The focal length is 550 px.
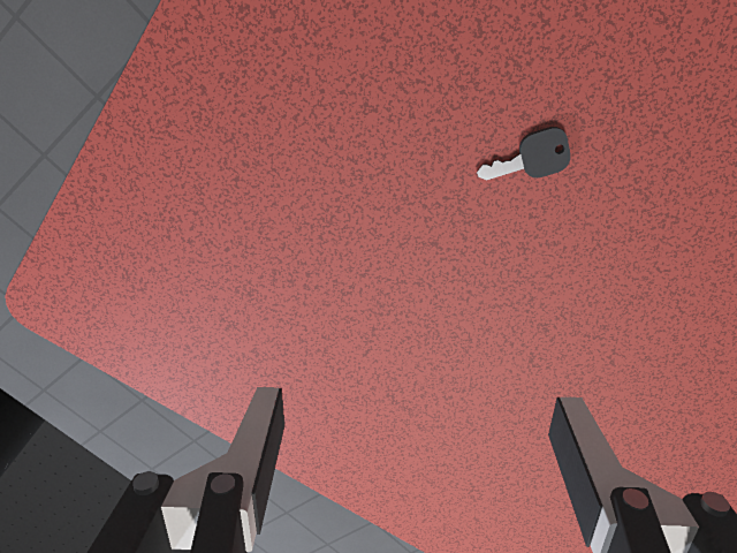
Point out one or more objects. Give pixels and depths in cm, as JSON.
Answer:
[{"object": "key", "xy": [533, 156], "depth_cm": 23.0}]

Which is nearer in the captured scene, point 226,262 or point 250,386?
point 226,262

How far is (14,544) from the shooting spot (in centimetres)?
147.9

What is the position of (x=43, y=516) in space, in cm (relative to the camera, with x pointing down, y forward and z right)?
(61.3, 141.5, -83.1)

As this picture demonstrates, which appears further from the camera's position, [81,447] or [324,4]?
[81,447]

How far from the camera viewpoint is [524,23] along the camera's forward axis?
8.22 inches

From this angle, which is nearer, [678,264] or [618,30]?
[618,30]

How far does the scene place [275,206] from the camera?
0.250m

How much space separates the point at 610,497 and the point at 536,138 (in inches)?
6.14

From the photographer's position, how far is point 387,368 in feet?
0.958

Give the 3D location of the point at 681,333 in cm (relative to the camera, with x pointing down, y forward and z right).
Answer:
(2.8, 27.3, 15.4)

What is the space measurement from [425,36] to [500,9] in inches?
1.14

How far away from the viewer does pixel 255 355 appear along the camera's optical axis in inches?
11.51

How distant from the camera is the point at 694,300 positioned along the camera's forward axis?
0.263 meters

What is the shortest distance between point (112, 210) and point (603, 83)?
0.717 feet

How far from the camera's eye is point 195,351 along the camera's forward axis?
0.962 ft

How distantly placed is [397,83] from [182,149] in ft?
0.316

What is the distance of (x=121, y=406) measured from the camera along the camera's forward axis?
31.6 cm
